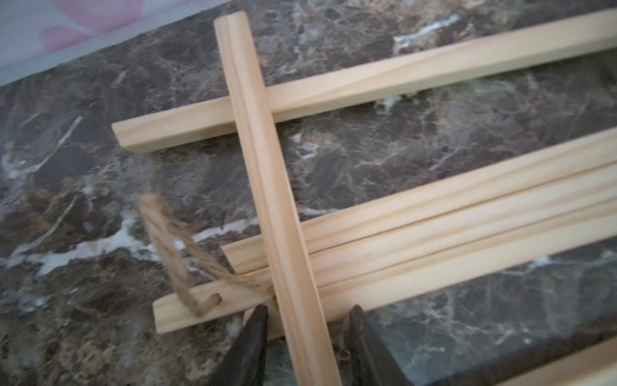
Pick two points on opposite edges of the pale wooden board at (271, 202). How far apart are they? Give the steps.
Physical span ≈ 1.6 cm
Opposite edges: (256, 207), (292, 197)
Apparent span = √((292 − 256)² + (207 − 197)²) = 37 px
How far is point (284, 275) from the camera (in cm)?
8.5
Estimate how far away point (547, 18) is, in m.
0.129
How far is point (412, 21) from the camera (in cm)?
13.4
